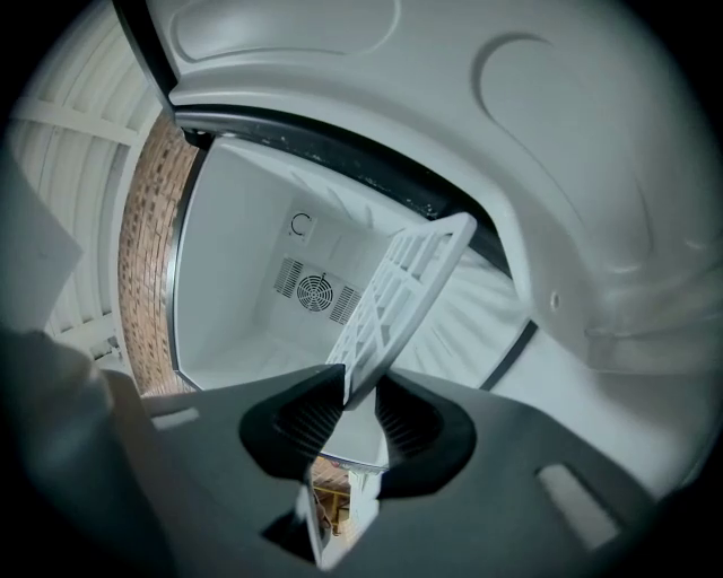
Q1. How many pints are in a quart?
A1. Two pints

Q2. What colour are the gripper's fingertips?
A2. The gripper's fingertips are black.

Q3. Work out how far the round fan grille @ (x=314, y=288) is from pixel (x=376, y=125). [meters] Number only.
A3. 0.339

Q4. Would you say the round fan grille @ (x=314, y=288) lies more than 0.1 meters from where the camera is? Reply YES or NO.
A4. YES

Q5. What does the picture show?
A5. A gripper with black fingers holds a white slatted rack in front of an open, white-lined compartment with vents and a fan grille at the back, like a small fridge.

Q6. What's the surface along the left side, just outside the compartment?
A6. It's a brick wall.

